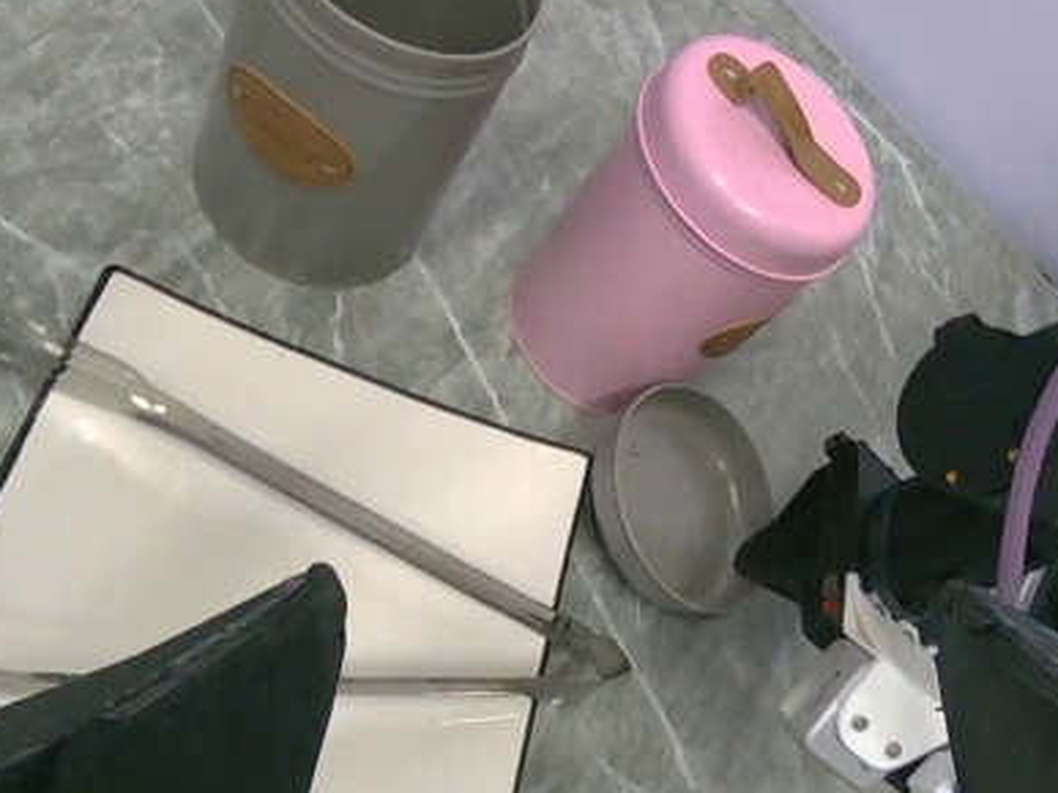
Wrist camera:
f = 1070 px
Would you say the pink canister seen at (734, 190) is wider than 65 mm? Return a boolean. True
How far are the pink canister seen at (734, 190) and the grey tin seen at (389, 4) from each other? 175 mm.
Work out how long the pink canister seen at (734, 190) is. 189 mm.
